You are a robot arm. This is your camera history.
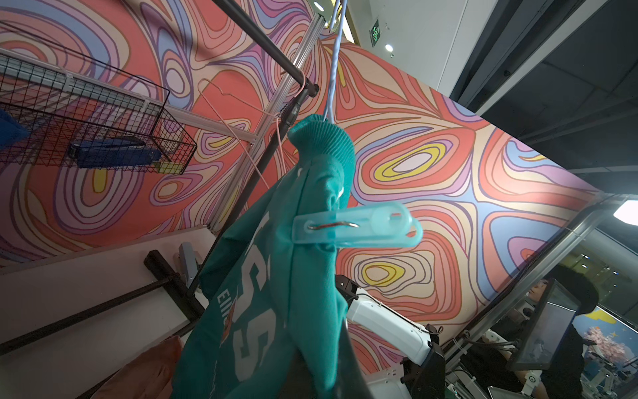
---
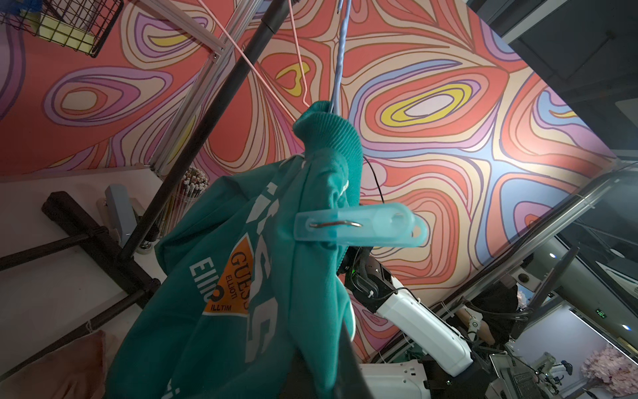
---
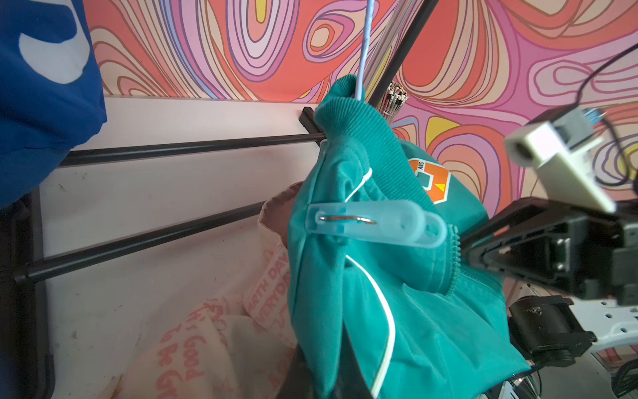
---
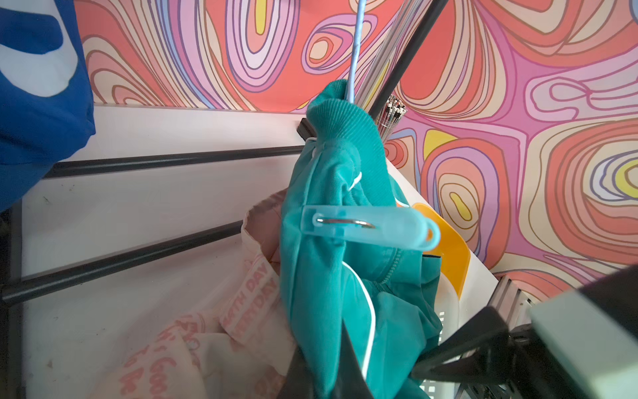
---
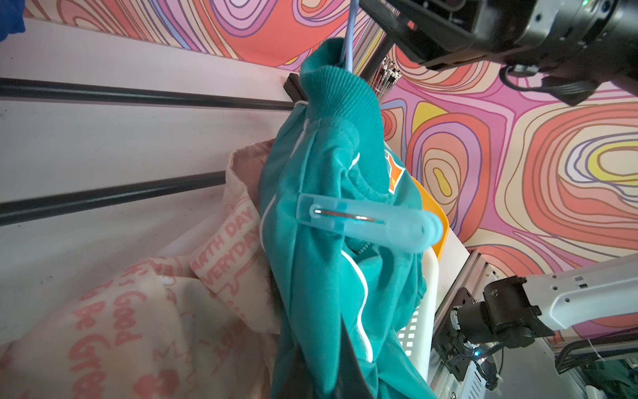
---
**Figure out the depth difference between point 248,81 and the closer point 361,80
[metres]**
0.420 m.

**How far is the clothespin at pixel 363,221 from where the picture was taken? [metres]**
0.084 m.

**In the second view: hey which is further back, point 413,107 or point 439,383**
Point 413,107.

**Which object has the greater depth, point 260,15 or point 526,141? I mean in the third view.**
Point 260,15.

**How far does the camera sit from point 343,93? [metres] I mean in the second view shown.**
0.657 m.

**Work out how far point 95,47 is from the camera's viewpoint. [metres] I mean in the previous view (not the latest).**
0.401 m.

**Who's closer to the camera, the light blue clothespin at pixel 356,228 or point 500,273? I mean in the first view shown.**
The light blue clothespin at pixel 356,228.

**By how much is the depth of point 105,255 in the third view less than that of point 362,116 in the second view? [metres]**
0.398 m.

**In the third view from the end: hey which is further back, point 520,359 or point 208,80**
Point 208,80.

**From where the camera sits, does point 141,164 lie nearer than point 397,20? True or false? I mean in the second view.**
False.

